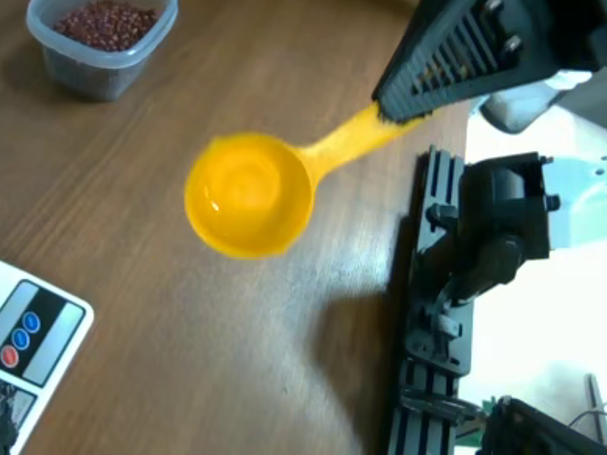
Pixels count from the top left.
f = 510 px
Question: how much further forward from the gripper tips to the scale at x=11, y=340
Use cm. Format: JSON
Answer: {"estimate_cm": 22.6}

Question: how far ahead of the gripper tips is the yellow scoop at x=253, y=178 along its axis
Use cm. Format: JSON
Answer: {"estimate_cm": 17.9}

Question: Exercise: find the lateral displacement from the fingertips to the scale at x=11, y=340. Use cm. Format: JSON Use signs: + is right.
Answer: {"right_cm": -17.8}

